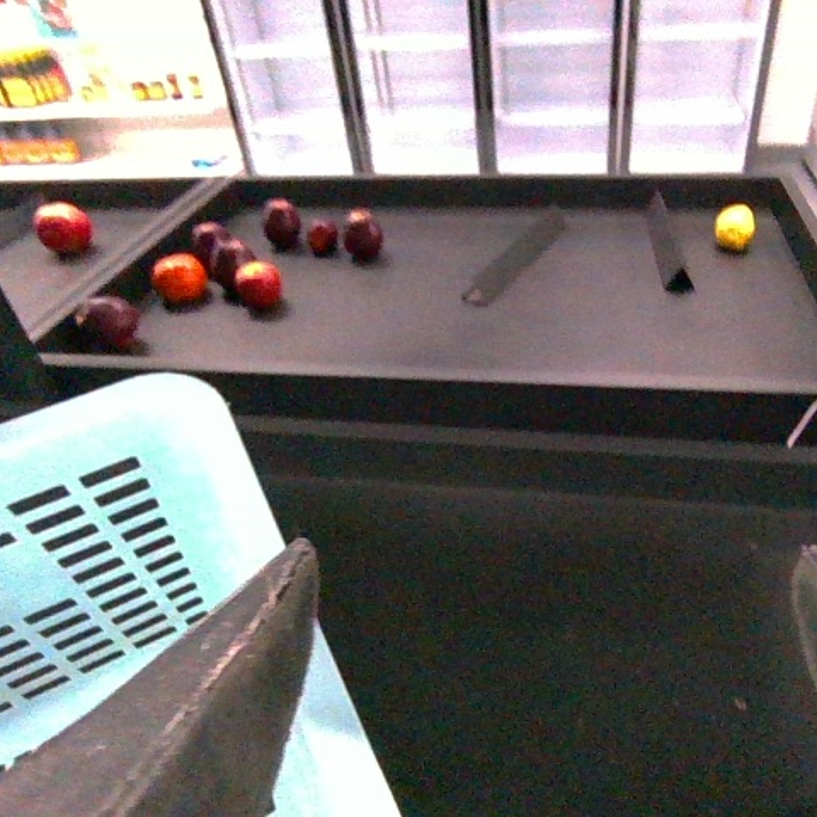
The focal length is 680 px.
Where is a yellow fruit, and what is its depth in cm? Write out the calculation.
Pixel: (737, 227)
Opposite edges: (734, 205), (734, 252)
Size in pixels = 252 − 205 = 47 px
True size ≈ 8.7 cm
Distance from the camera = focal length × true size / size in pixels = 680 × 8.7 / 47 = 125.9 cm
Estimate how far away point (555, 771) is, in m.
0.519
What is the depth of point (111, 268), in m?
1.127
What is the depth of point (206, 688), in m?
0.069
